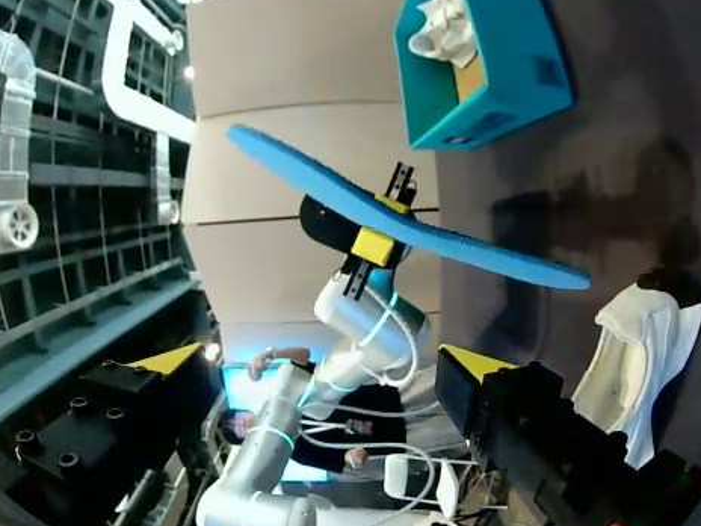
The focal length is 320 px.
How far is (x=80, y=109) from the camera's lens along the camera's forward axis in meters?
3.315

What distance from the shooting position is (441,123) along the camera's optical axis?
0.440 m

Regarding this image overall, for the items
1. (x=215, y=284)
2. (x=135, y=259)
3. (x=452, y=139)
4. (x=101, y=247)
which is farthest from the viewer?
(x=135, y=259)

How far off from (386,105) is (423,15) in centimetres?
132.1

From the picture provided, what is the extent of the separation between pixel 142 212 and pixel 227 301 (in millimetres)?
5413

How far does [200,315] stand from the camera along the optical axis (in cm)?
680.6

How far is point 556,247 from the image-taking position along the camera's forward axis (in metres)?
0.394

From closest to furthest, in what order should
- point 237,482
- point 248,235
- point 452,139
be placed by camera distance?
point 237,482, point 452,139, point 248,235

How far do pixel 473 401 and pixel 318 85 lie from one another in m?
1.923

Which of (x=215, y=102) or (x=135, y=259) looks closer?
(x=215, y=102)

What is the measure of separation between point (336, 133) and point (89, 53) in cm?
516.2

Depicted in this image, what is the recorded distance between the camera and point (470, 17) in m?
0.270

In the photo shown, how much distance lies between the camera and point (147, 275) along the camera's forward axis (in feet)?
19.430

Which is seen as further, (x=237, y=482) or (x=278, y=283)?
(x=278, y=283)

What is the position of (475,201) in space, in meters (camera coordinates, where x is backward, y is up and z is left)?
(-0.657, 0.130, -0.277)

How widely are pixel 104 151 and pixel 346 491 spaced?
6293 mm

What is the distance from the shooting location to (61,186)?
10.776 feet

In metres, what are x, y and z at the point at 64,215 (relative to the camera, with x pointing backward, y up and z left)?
(-3.443, 0.633, 4.468)

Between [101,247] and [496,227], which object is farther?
[101,247]

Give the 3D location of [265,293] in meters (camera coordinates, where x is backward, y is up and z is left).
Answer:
(-1.870, -0.192, 0.512)

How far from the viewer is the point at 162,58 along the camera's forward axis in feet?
15.041

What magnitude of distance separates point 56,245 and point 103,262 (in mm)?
1266

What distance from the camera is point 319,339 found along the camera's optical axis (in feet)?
6.807
